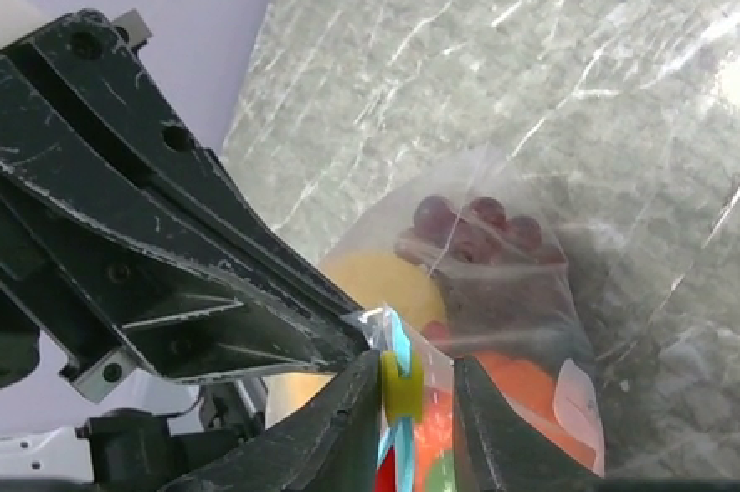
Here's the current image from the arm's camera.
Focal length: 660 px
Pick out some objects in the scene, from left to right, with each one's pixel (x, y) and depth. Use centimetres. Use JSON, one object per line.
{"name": "yellow zipper slider", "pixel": [404, 395], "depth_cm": 16.0}
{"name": "red fruit", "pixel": [549, 255], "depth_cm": 33.5}

